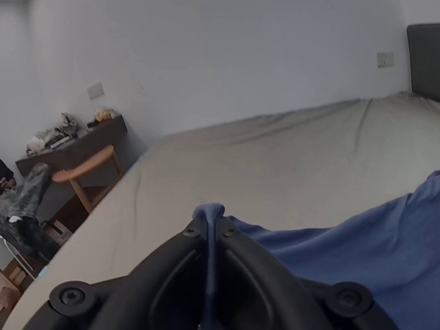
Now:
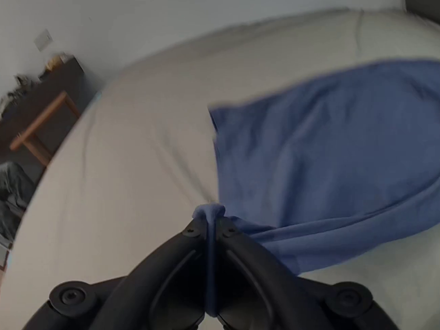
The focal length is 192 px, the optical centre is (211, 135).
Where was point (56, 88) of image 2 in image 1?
[104, 140]
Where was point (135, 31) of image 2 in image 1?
[179, 107]
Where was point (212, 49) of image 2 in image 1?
[243, 137]
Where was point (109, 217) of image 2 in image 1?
hidden
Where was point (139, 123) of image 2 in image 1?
[184, 193]
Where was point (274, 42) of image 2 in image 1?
[292, 139]
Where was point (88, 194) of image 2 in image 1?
[141, 238]
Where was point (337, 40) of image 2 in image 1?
[341, 137]
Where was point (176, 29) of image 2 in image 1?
[214, 112]
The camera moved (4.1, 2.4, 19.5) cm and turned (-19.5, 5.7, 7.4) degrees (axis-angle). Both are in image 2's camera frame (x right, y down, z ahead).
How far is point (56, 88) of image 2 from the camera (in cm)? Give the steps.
In image 1: (104, 140)
Lens distortion: too large to triangulate
Depth by eye ≈ 86.0 cm
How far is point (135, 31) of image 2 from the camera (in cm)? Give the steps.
In image 1: (179, 107)
Lens distortion: too large to triangulate
Depth by eye ≈ 94.3 cm
